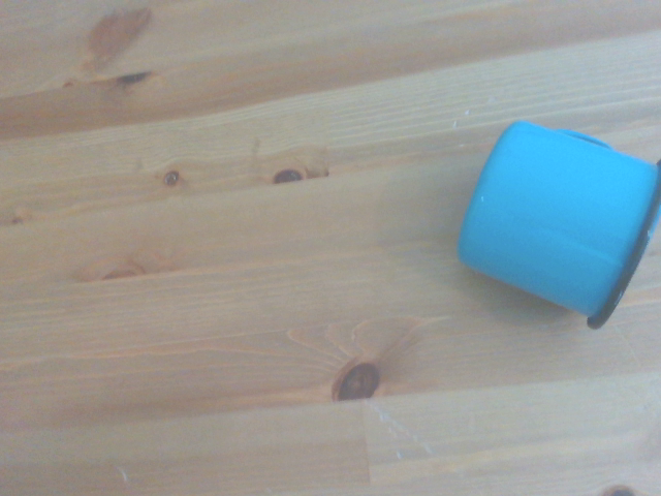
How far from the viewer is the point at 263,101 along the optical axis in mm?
419

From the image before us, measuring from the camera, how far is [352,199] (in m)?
0.397

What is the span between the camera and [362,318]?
384mm

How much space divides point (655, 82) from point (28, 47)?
1.390 ft

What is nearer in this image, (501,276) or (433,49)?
(501,276)

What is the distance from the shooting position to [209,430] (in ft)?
1.276

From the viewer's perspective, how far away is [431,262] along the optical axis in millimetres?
382

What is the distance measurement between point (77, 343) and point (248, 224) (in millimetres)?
137

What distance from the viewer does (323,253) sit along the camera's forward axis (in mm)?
395

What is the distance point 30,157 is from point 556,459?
1.288 feet

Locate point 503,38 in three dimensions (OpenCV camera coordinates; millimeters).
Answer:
(111, -138, 398)

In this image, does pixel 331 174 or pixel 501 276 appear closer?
pixel 501 276

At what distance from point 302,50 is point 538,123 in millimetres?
161

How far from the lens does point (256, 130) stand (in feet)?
1.366

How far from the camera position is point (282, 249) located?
0.400m

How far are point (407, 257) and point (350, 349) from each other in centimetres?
6.7

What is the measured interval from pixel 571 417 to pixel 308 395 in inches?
5.97

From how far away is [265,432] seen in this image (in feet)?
1.256

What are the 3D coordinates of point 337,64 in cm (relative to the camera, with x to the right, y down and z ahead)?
(0.7, -12.7, 41.4)

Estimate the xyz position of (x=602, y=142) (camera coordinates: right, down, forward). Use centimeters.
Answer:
(16.0, -6.7, 36.5)
